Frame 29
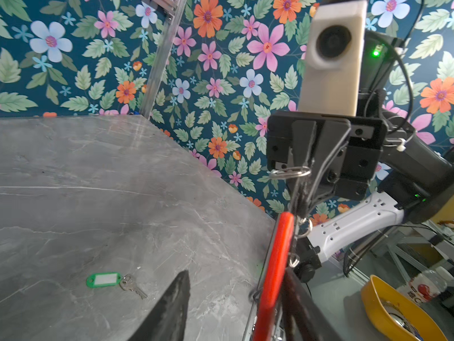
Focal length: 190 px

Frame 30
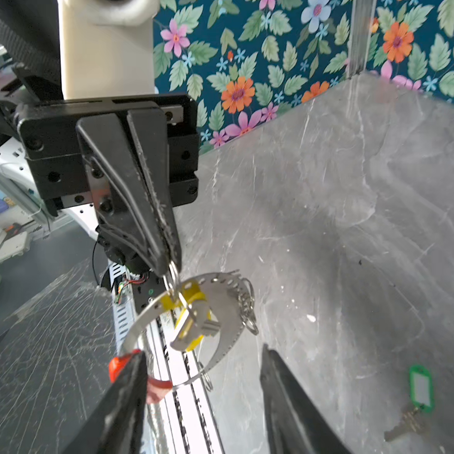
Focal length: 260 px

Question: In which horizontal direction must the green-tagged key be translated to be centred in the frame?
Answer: left

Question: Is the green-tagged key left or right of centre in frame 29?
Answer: left

